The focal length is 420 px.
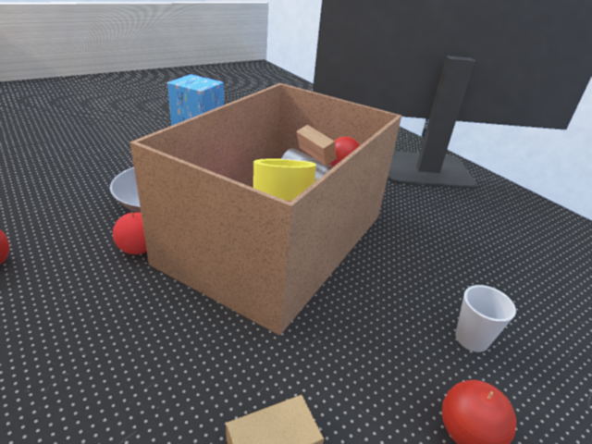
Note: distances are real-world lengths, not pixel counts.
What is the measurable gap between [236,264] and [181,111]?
39.3 centimetres

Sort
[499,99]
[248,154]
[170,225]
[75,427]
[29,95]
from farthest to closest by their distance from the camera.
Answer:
1. [29,95]
2. [499,99]
3. [248,154]
4. [170,225]
5. [75,427]

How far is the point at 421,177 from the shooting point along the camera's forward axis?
1018 mm

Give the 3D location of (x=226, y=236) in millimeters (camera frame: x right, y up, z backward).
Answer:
(-93, -19, -558)

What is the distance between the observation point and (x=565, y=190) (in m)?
2.46

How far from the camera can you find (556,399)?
549 millimetres

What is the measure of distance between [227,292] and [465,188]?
668 millimetres

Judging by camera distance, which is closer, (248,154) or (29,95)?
(248,154)

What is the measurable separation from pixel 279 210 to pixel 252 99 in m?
0.36

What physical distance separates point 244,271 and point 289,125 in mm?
411

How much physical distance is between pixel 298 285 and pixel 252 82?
115.6 cm

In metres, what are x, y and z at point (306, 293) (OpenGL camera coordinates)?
(0.016, -0.109, -0.636)

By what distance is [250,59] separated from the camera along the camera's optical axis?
1.81 meters

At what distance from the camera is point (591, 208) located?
240.8 centimetres

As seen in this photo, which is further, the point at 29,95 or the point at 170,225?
the point at 29,95

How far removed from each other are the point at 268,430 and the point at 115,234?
408 millimetres

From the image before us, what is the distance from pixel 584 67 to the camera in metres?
0.92

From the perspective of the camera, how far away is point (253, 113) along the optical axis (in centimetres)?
79.5

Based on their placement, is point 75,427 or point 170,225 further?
point 170,225

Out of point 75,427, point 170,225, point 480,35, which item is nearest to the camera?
point 75,427

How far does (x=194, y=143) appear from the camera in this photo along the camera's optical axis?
0.68 metres

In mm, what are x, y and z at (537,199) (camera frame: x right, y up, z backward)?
(575, 54, -994)

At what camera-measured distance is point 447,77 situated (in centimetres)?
91.0
